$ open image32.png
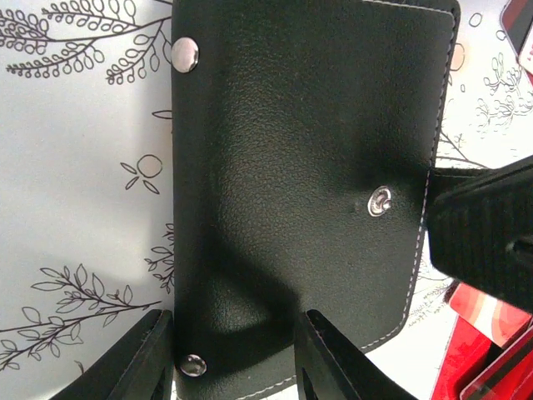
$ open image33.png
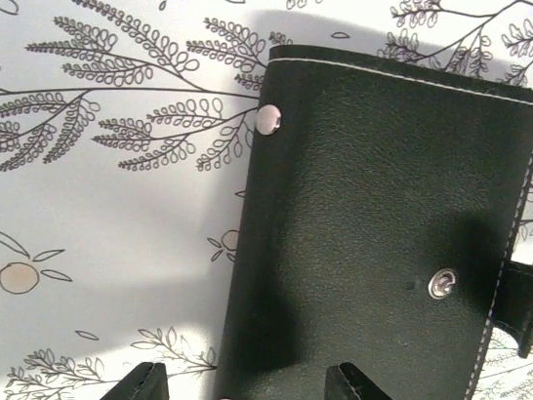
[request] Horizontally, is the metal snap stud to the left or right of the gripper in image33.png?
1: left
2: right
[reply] 2
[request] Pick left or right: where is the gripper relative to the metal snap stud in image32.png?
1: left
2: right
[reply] 2
